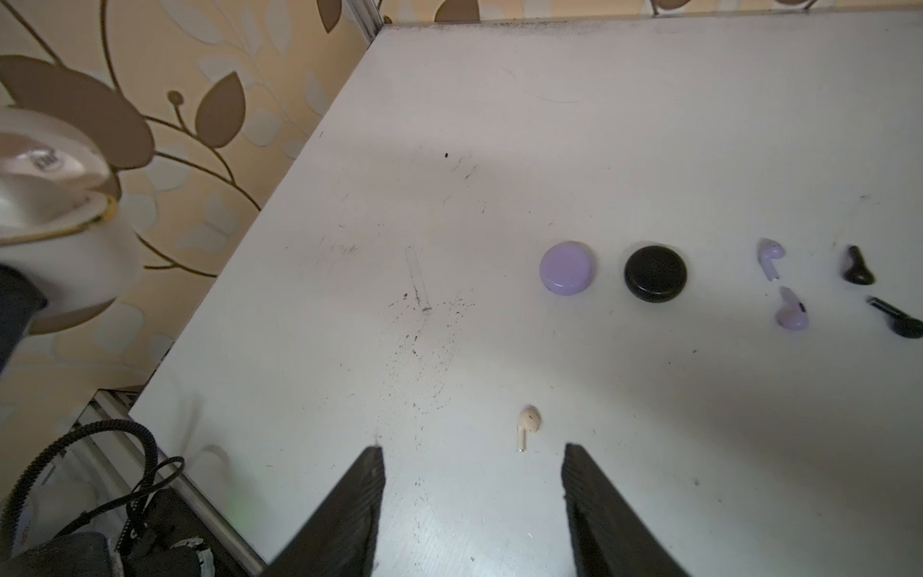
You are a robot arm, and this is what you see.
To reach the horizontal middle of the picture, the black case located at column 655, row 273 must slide left.
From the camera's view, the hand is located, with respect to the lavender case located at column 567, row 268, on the left.
